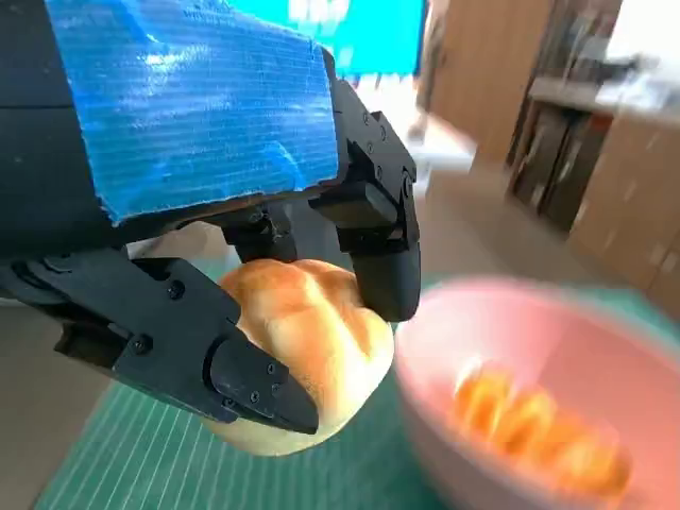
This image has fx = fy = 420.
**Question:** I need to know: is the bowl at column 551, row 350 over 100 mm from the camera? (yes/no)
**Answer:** Yes.

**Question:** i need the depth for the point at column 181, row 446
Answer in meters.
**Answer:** Roughly 0.279 m.

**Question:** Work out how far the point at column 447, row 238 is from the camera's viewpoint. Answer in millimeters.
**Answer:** Roughly 2179 mm.

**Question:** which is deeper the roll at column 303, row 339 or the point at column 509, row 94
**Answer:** The point at column 509, row 94.

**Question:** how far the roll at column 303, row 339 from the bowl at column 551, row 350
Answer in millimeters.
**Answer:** Roughly 273 mm.

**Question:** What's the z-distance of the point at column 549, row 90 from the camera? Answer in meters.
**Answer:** Roughly 2.725 m.

